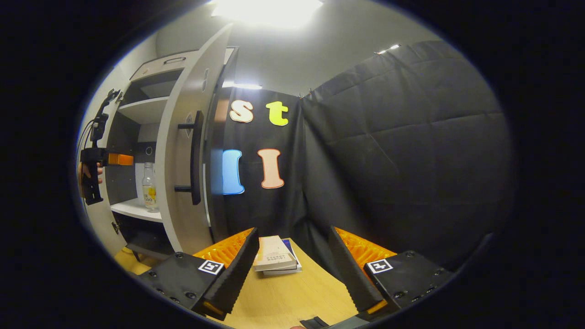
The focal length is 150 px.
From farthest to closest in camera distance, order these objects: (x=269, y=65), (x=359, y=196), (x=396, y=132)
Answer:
(x=269, y=65)
(x=359, y=196)
(x=396, y=132)

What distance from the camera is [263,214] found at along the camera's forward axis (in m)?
0.934

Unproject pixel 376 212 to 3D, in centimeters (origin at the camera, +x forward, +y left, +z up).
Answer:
(61.3, -42.8, -26.0)

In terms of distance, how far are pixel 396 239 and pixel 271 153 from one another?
100.1 centimetres

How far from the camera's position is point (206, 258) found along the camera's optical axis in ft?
0.238

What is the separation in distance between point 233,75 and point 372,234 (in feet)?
3.876

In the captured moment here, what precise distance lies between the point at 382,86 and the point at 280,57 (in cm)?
164.2

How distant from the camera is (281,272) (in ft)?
1.514

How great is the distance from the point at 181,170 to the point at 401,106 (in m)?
0.848

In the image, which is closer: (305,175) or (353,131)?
(353,131)

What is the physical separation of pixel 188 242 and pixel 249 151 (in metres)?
0.846

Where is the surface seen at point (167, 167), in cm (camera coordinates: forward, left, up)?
(12.9, 15.3, 0.1)

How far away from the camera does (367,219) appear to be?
2.138ft

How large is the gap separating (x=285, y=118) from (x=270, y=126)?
0.602 ft

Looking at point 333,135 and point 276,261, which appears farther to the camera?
point 333,135

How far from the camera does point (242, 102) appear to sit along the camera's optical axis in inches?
38.57

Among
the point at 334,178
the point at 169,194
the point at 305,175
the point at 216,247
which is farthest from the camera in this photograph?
the point at 305,175

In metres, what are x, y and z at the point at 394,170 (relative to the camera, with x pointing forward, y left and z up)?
(0.552, -0.477, -0.014)

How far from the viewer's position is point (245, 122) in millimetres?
978

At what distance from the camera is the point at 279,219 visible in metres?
0.996

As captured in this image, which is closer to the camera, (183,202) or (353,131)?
(183,202)

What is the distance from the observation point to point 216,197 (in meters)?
0.436

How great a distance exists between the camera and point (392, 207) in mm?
544
